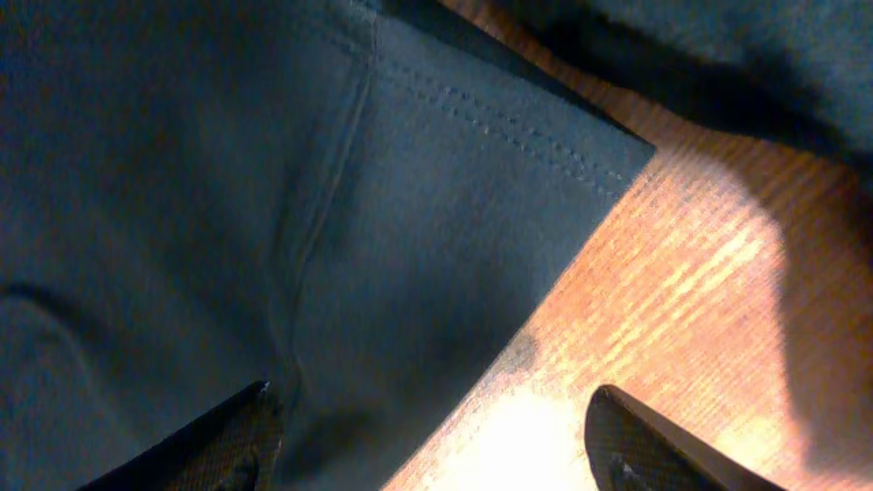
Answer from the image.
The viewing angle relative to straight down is 27°.
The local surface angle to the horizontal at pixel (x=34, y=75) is 2°.
